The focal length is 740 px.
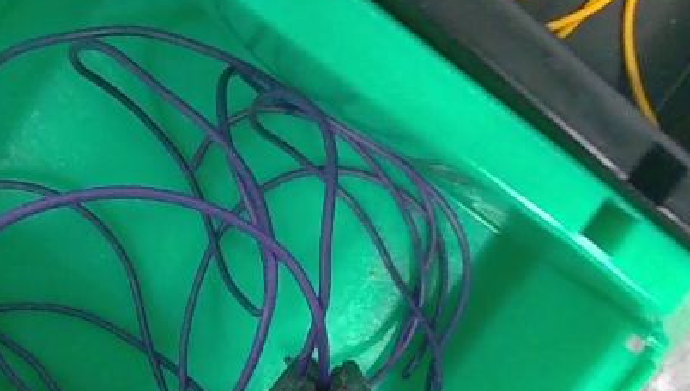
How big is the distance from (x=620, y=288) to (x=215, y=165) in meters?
0.10

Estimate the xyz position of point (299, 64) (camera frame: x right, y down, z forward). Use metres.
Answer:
(-0.006, -0.019, 0.110)

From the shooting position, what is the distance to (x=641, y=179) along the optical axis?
10.4cm

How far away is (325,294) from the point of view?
6.74 inches

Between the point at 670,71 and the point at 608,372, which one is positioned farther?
the point at 670,71

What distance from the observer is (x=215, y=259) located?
177 millimetres

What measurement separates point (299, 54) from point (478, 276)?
99mm

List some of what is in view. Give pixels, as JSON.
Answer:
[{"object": "dark purple cable", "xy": [326, 280]}]

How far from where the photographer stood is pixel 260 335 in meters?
0.16

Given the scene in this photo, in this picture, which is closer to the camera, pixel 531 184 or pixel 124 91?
pixel 531 184

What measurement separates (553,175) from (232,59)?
0.08 m

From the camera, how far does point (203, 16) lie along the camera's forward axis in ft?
0.55

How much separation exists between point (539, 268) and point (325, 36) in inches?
3.89

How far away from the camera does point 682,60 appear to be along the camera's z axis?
0.604 ft

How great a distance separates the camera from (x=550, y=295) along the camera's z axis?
0.17 metres

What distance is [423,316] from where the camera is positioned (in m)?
0.18

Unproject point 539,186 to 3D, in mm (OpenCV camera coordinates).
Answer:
(27, -1, 104)

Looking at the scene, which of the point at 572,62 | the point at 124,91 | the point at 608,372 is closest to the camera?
the point at 572,62
